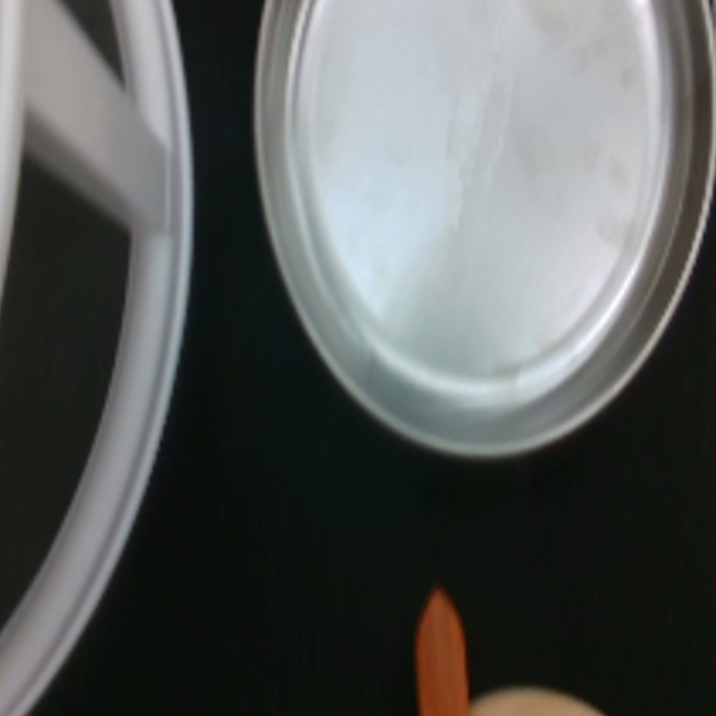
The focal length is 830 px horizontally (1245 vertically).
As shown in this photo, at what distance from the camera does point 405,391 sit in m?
0.307

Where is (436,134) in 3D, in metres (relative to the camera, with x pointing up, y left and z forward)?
(0.056, -0.029, 0.313)

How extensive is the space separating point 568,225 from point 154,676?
189 mm

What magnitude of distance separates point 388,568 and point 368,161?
102mm

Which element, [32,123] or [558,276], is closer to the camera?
[32,123]

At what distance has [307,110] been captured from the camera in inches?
12.31

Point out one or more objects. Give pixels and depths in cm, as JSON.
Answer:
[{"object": "plate", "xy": [493, 208], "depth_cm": 31.2}]

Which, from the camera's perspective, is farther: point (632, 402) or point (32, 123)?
point (632, 402)

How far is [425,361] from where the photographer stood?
1.015 ft

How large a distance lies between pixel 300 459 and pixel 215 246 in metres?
0.062

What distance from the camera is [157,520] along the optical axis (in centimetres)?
31.0

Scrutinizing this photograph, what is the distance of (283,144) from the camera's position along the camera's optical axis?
311 millimetres

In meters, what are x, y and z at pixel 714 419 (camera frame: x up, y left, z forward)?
(-0.015, -0.132, 0.310)

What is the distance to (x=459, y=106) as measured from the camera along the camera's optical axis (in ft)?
1.027

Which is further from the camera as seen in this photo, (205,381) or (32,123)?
(205,381)

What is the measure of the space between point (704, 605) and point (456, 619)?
3.63 inches

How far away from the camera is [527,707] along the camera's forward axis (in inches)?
12.03

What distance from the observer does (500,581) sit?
30.9 cm
